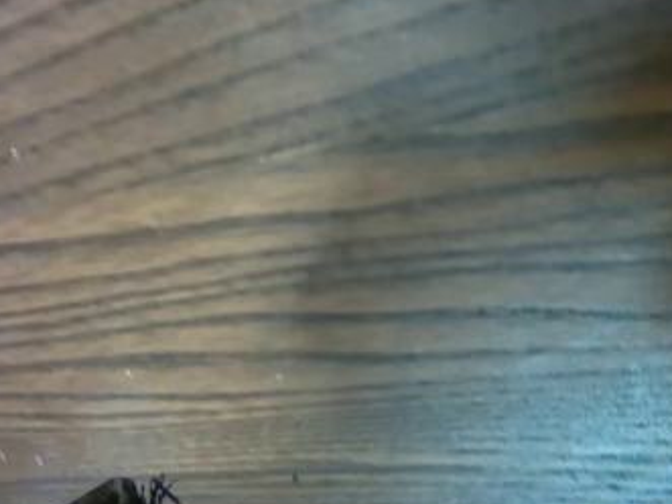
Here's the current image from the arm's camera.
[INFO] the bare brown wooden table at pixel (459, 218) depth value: 12.4 cm
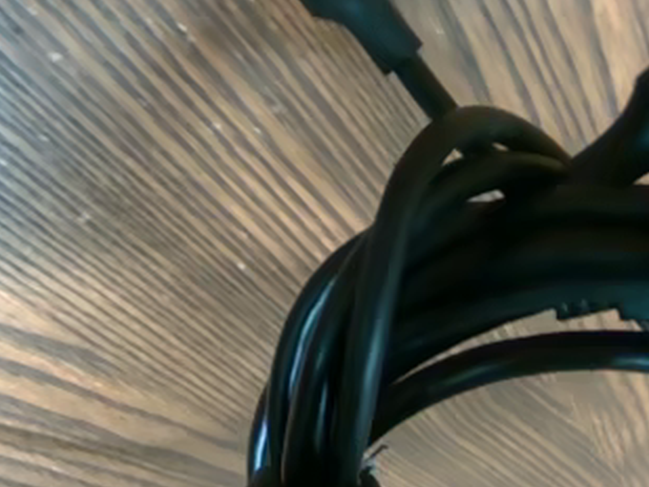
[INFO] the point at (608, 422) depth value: 29.8 cm
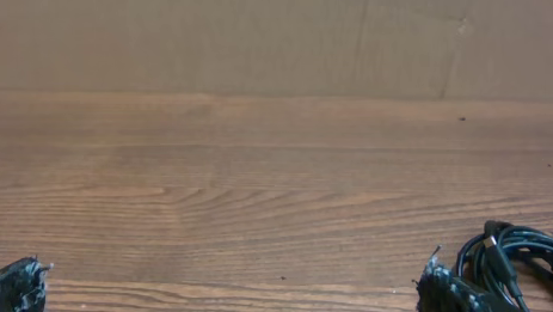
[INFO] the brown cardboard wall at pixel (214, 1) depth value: 54.5 cm
